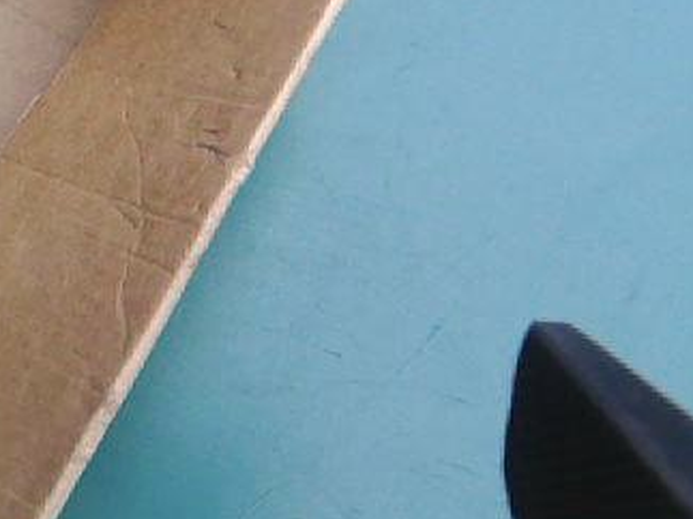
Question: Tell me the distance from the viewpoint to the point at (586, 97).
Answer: Its depth is about 417 mm.

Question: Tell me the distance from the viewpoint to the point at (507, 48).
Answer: Its depth is about 414 mm.

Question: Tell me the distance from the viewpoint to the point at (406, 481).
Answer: Its depth is about 379 mm.

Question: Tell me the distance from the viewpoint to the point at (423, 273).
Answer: Its depth is about 394 mm.

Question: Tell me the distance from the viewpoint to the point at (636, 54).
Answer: Its depth is about 423 mm.

